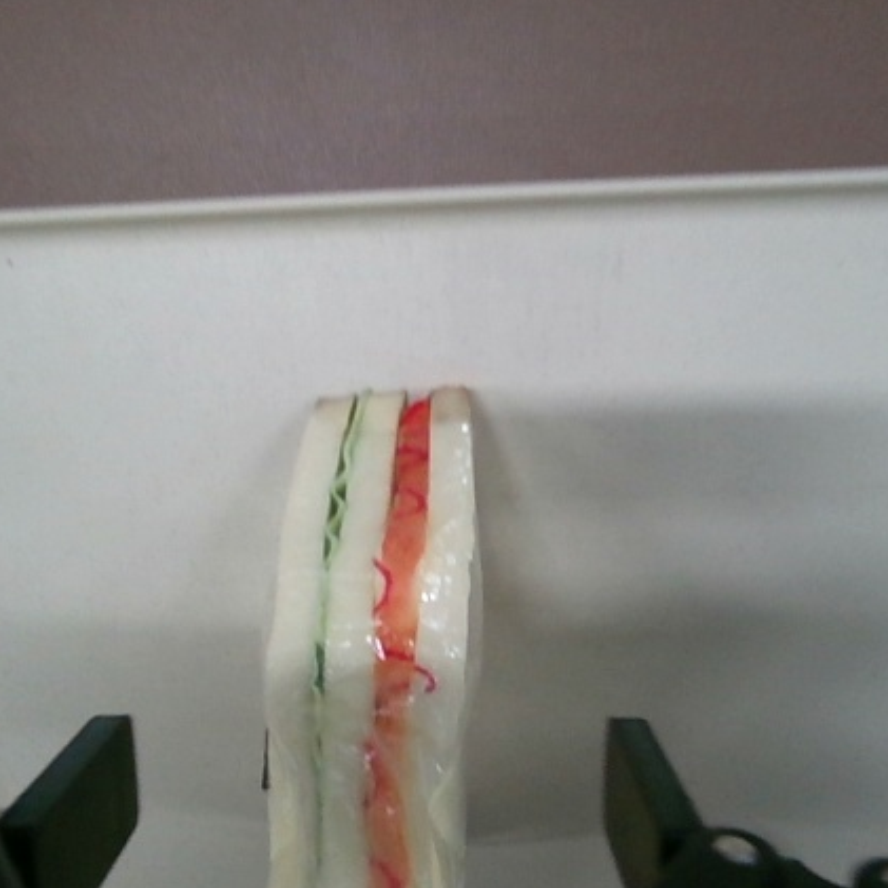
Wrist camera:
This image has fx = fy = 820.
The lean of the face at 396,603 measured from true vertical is 41°.
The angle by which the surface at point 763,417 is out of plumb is 89°.
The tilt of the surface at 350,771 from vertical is 81°.
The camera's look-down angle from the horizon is 78°.
